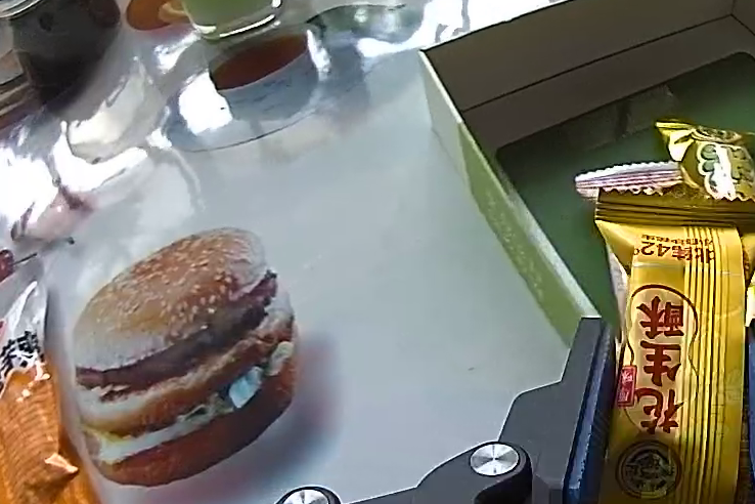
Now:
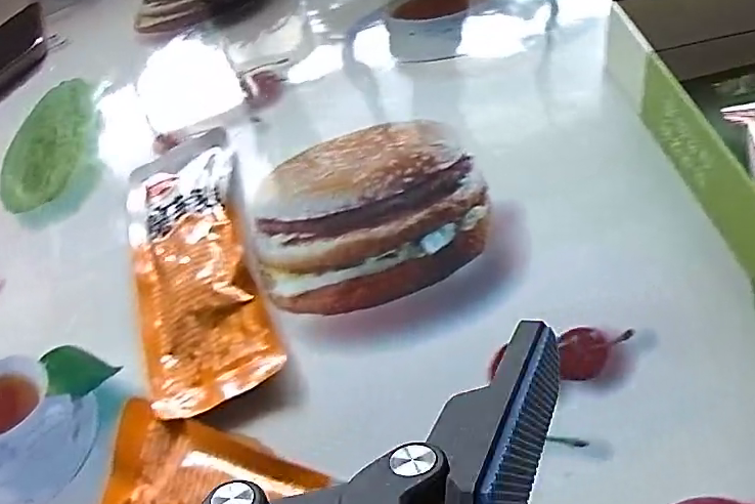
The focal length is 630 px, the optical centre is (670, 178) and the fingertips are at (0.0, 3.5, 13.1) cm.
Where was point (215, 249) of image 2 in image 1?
[40, 411]
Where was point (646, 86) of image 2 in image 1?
[466, 164]
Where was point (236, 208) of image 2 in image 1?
[58, 355]
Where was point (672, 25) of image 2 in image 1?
[501, 69]
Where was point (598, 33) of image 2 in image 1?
[420, 88]
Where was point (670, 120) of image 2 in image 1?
[494, 210]
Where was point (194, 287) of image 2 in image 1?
[28, 457]
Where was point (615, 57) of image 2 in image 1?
[439, 121]
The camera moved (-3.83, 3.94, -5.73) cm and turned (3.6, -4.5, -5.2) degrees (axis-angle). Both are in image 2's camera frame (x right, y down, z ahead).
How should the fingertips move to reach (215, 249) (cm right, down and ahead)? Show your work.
Same point in image 1: (40, 411)
Lens distortion: too large to triangulate
Estimated depth ~ 18.2 cm
Right of the camera ~ -16.3 cm
Down from the camera ~ 2.5 cm
From the fingertips = (right, down, depth) - fingertips = (-16.3, 2.5, 18.2) - (0.0, 3.5, 13.1) = (-16.3, -1.0, 5.1) cm
Between the fingers? no
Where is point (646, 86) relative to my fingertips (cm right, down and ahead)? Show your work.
Same point in image 1: (466, 164)
Lens distortion: small
With the camera's turn undone = (466, 164) rotated by (-3.6, 4.5, 5.2) degrees = (520, 188)
Disparity in x = 520 - 646 = -126 px
Pixels from centre = 520 - 670 = -150 px
Depth = (focal length * move right - pixels from centre * move ahead) / disparity = (630 * (-3.83) - (-150) * (-5.73)) / (-126) = (-2412.9 - 859.5) / (-126) = -3272.4 / (-126) = 26.0 cm
Right of the camera = (x - centre x) * depth / focal length = (646 - 670) * 26.0 / 630 = -1.0 cm
Down from the camera = (y - centre y) * depth / focal length = (86 - 178) * 26.0 / 630 = -3.8 cm
From the fingertips = (right, down, depth) - fingertips = (-1.0, -3.8, 26.0) - (0.0, 3.5, 13.1) = (-1.0, -7.3, 12.9) cm
Between the fingers? no
